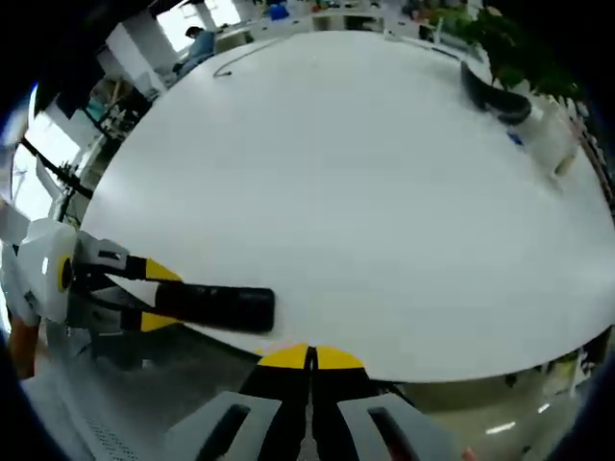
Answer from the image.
What depth would a depth sensor at the camera report for pixel (433,106) (cm)? around 23.5 cm
What is the depth value of pixel (378,200) (cm)? around 19.3 cm
what is distance of pixel (159,190) to the camera
(Unit: cm) around 26.8 cm
6 cm — is pixel (228,379) closer than that to the camera? Yes or no? no
Not the pixel distance, the real one: how far is pixel (433,106) from pixel (228,379) (cm)? around 47.6 cm
Quick sanity check: pixel (416,87) more than 50 cm out from the camera? Yes or no? no
I want to know how far pixel (292,309) is from the camera. (Unit: cm) around 17.2 cm
